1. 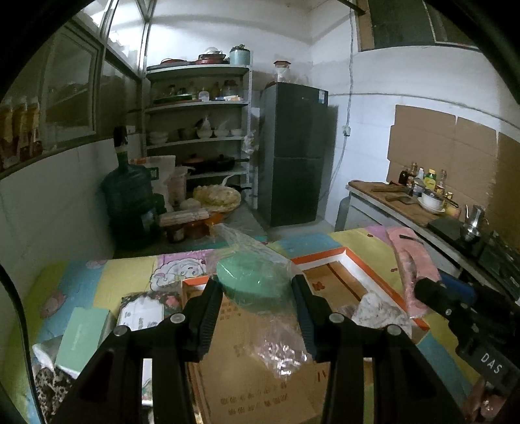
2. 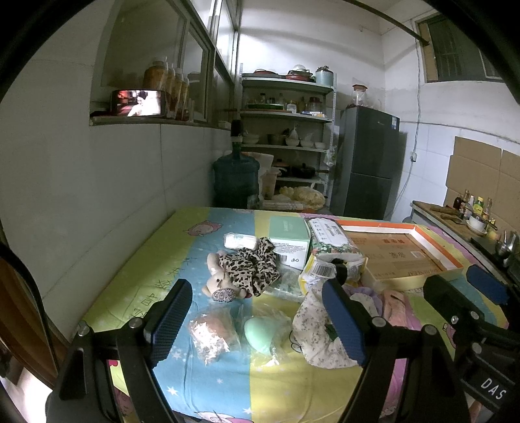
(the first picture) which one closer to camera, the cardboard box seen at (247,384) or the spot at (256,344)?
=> cardboard box seen at (247,384)
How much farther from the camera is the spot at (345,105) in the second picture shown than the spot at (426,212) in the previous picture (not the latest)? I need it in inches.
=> 46.5
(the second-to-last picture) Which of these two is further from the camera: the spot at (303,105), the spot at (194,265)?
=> spot at (303,105)
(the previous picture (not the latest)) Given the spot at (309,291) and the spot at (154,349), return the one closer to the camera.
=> spot at (154,349)
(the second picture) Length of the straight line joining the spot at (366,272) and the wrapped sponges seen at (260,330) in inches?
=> 7.6
